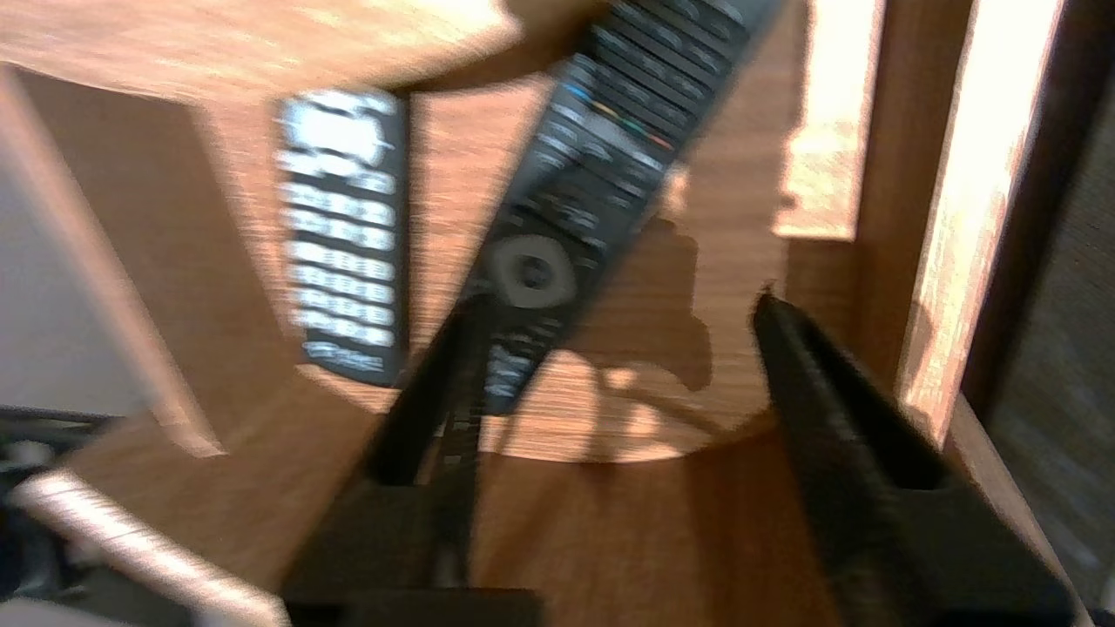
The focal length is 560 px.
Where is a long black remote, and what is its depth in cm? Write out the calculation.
Position in the image: (592, 165)
Edges: (529, 143), (647, 217)
Apparent span = √((647 − 529)² + (217 − 143)²) = 139 px
Real span ≈ 4.6 cm
Depth = focal length × real span / apparent span = 560 × 4.6 / 139 = 18.5 cm
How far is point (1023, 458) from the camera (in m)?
0.521
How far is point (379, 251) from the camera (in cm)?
21.4
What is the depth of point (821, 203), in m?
0.183
